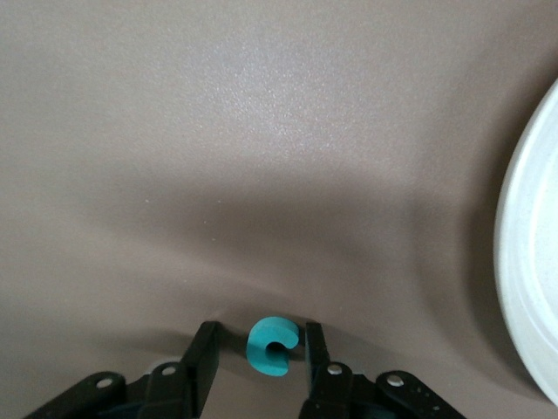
Q1. Estimate how far from the lens the cream plate at (532, 261) is.
A1. 13.8 cm

Q2. How far back from the lens is the point at (243, 362)?
A2. 15.9 cm

Q3. Between the point at (424, 401) and the point at (263, 80), what's closest to the camera?
A3. the point at (424, 401)

